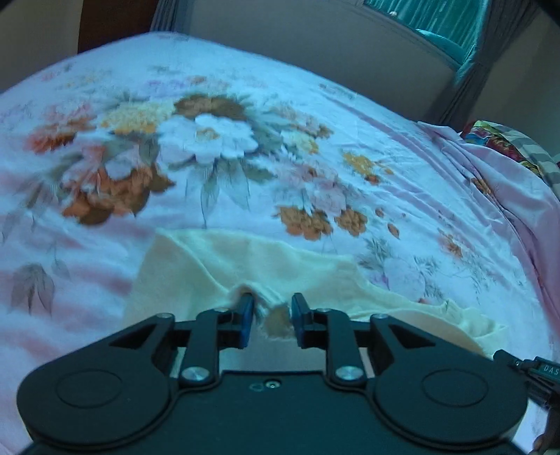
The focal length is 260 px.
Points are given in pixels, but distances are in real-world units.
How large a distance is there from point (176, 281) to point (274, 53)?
160.2cm

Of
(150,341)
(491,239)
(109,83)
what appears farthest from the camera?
(491,239)

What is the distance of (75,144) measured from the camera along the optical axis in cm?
23.8

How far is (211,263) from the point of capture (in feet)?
0.638

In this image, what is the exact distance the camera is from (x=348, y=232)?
28.1 cm

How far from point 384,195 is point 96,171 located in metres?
0.382

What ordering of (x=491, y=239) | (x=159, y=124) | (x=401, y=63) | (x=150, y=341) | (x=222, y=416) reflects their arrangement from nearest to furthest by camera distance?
(x=222, y=416) < (x=150, y=341) < (x=159, y=124) < (x=491, y=239) < (x=401, y=63)

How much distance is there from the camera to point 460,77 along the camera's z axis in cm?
106.1

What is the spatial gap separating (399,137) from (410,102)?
3.664 feet

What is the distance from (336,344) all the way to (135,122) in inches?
14.09

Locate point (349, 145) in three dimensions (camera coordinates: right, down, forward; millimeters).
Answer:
(140, -168, 441)

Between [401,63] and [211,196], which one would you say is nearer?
[211,196]

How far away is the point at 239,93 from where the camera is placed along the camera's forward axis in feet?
1.487

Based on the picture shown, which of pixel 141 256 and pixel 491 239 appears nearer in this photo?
pixel 141 256

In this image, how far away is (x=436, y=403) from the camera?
4.3 cm

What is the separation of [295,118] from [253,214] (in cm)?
28.0

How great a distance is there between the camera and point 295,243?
24.1cm

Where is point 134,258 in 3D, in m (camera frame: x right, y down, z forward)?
(-0.110, 0.017, 0.185)

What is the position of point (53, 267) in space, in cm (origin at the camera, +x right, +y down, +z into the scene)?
(-17.8, 2.4, 15.3)

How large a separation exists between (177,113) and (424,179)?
1.587 feet

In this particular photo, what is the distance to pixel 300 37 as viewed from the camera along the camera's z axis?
120.4 cm

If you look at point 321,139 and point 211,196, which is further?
point 321,139

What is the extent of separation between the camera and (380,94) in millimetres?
1347
